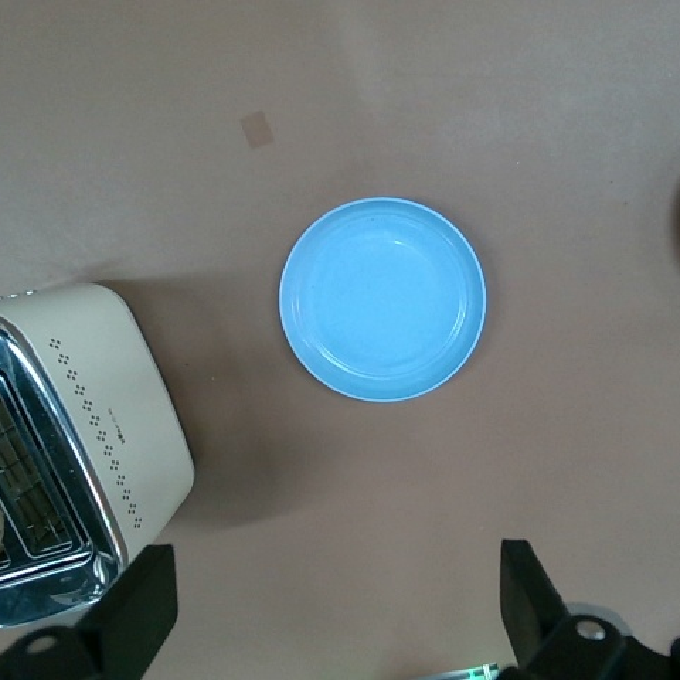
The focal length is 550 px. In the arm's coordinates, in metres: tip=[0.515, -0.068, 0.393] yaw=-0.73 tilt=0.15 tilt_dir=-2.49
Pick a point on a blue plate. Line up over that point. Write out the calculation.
Blue plate: pixel (383, 286)
Where the gripper would land: (377, 314)
Error right in the image ≈ 0.006 m
Error up in the image ≈ 0.028 m
Image right, in the arm's axes = (cos(yaw), sin(yaw)) = (cos(-0.73), sin(-0.73)) = (0.745, -0.667)
Image up, in the arm's axes = (-sin(yaw), cos(yaw)) = (0.667, 0.745)
Move = error right × image right + error up × image up = 0.006 × (0.745, -0.667) + 0.028 × (0.667, 0.745) = (0.023, 0.017) m
Goal = tip + move = (0.515, -0.068) + (0.023, 0.017) = (0.538, -0.051) m
Distance to move = √(0.023² + 0.017²) = 0.029 m
Already lined up (within 0.02 m)? 0.029 ≥ 0.02, so no
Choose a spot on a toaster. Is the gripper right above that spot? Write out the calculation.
Toaster: pixel (43, 386)
Where the gripper would land: (377, 314)
Error right in the image ≈ -0.234 m
Error up in the image ≈ -0.017 m
Image right, in the arm's axes = (cos(yaw), sin(yaw)) = (cos(-0.73), sin(-0.73)) = (0.745, -0.667)
Image up, in the arm's axes = (-sin(yaw), cos(yaw)) = (0.667, 0.745)
Move = error right × image right + error up × image up = -0.234 × (0.745, -0.667) + (-0.017) × (0.667, 0.745) = (-0.186, 0.143) m
Goal = tip + move = (0.515, -0.068) + (-0.186, 0.143) = (0.329, 0.075) m
Distance to move = √((-0.186)² + 0.143²) = 0.235 m
Lined up (within 0.02 m)? 0.235 ≥ 0.02, so no
